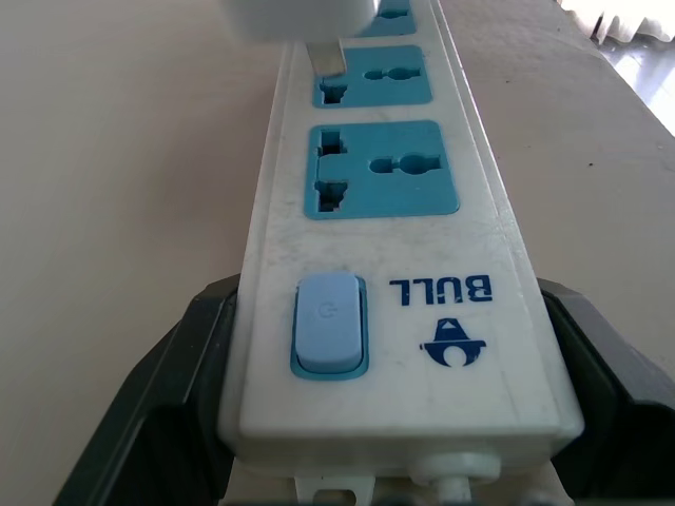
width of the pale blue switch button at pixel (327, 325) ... 0.4 in
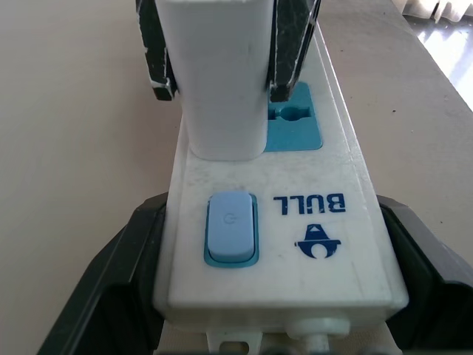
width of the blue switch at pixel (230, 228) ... 0.5 in
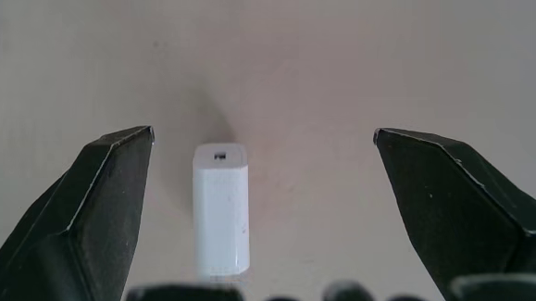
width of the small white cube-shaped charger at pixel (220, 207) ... 0.8 in
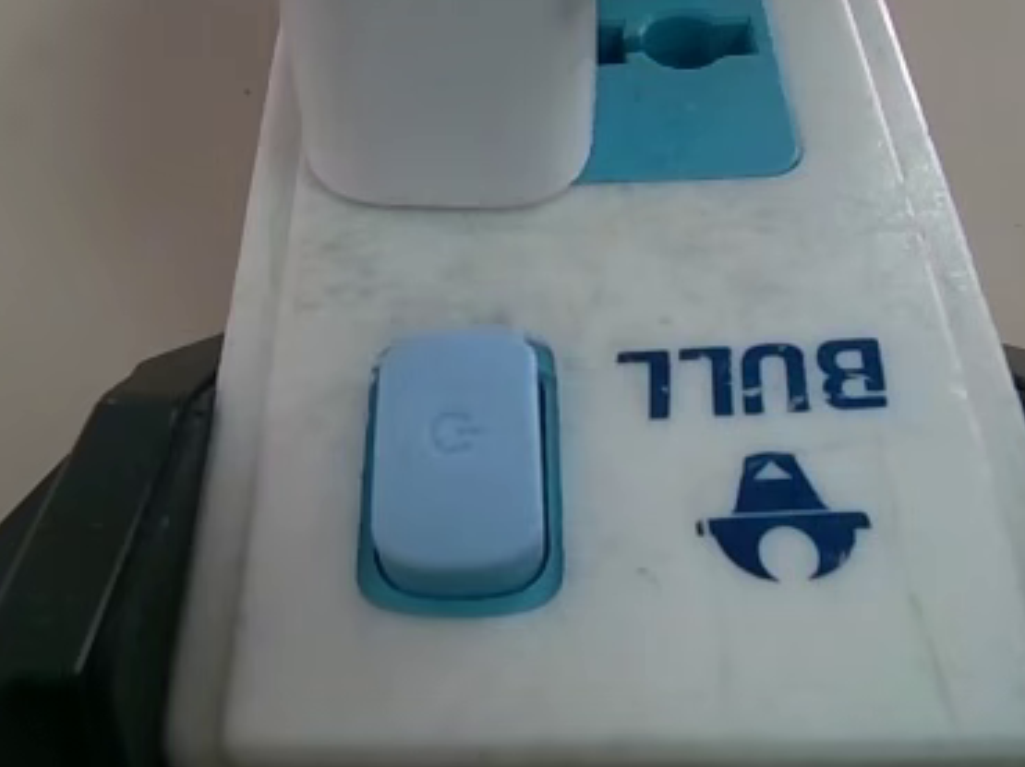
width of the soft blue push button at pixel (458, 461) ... 0.5 in
